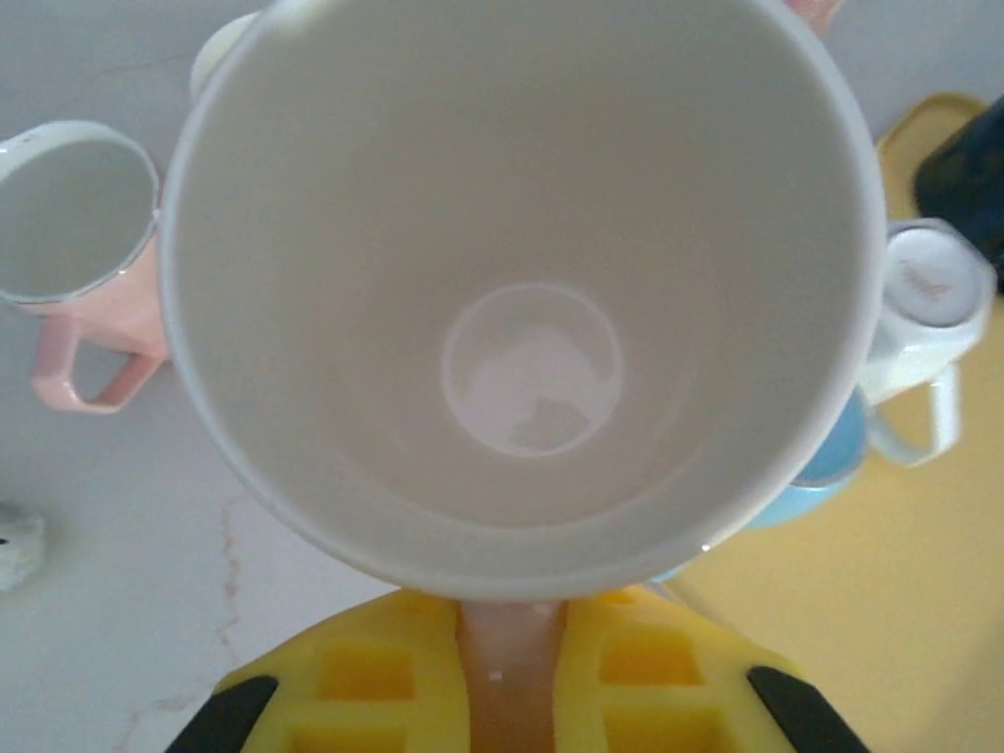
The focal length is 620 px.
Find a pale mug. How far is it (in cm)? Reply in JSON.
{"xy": [520, 312], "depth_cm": 14.2}
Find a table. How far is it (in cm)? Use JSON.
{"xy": [96, 535], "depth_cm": 31.9}
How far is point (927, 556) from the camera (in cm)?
32.9
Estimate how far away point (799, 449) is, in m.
0.061
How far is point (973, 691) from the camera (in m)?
0.310
